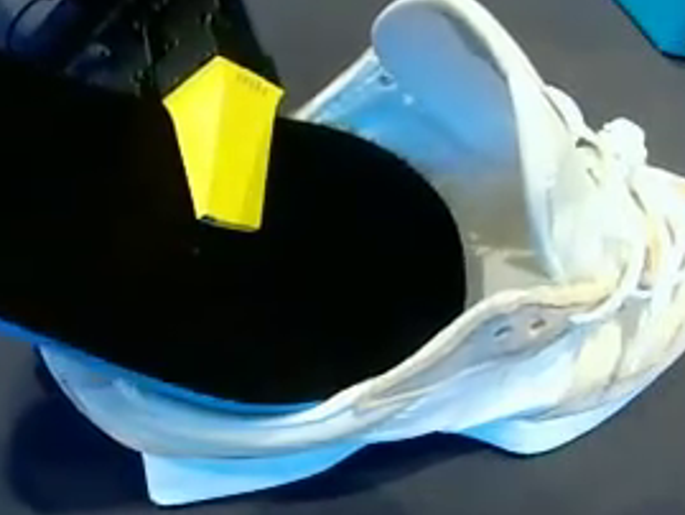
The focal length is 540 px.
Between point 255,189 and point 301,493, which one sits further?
point 301,493

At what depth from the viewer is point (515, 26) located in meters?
0.357

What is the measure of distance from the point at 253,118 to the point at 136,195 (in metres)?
0.037

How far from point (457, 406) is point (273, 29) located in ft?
0.943

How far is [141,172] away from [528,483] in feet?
0.614

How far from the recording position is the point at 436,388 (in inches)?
5.70

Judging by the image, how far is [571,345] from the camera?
0.174 metres

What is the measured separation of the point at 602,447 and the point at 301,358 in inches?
6.28

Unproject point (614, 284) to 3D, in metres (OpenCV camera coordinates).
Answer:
(0.078, 0.005, 0.140)

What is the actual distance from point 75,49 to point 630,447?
27.5 centimetres

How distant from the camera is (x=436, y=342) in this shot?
0.400 feet

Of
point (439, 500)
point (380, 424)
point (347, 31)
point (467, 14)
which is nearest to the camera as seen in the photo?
point (467, 14)

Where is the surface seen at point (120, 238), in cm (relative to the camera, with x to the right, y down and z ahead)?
(-4.4, -0.5, 10.2)

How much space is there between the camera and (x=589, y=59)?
1.123 feet

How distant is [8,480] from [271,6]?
0.344m

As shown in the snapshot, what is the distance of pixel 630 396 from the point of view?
19.9 cm

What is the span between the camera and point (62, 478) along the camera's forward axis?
196mm

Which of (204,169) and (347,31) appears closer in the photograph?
(204,169)

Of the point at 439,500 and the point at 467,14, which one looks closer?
the point at 467,14

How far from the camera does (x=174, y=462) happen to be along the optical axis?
17.9 centimetres

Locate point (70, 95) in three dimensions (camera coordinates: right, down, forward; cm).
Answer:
(-5.6, -3.7, 10.0)

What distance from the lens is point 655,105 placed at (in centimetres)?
32.3

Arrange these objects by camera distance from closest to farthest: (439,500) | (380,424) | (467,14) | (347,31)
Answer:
(467,14), (380,424), (439,500), (347,31)
